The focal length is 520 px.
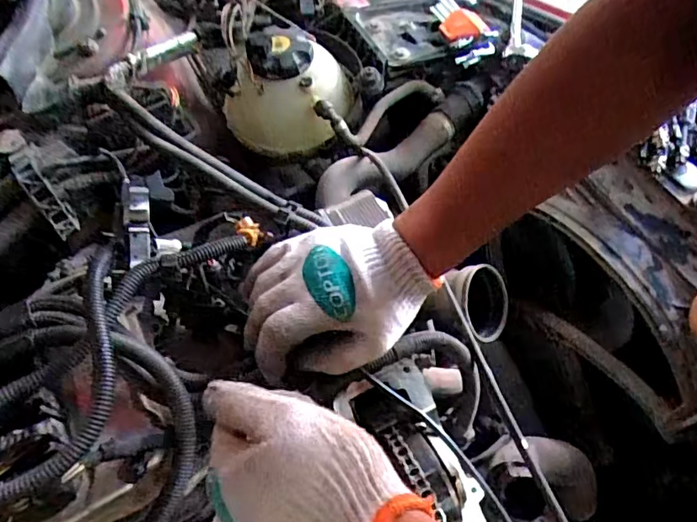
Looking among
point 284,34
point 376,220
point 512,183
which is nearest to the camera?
point 512,183

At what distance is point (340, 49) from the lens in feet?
2.352

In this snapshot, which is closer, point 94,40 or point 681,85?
point 681,85

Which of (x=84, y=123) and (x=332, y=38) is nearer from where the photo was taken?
(x=84, y=123)

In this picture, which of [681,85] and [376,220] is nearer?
[681,85]

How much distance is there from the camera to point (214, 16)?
0.739 metres

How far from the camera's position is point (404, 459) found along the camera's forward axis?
1.257ft

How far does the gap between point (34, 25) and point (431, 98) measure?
47.8 cm

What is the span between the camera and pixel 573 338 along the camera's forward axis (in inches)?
26.02

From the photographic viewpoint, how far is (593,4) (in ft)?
0.965

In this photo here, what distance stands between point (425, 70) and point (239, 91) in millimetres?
251

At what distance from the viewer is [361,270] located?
40.3 centimetres

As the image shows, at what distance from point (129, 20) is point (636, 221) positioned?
642 mm

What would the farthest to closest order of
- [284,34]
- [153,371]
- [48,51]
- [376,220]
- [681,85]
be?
[284,34] > [48,51] > [376,220] > [153,371] > [681,85]

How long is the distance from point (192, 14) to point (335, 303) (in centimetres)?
54.1

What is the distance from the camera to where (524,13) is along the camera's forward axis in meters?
0.705

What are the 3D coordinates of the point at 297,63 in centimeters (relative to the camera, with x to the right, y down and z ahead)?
(-6.3, -24.4, 64.7)

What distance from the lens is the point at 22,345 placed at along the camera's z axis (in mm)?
382

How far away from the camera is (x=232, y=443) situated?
0.285 metres

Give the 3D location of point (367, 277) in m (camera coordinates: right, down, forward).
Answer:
(0.014, 0.013, 0.401)

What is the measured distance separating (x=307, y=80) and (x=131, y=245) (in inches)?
13.25

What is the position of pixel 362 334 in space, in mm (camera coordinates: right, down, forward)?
(11, 57, 402)

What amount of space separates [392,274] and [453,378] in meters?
0.185
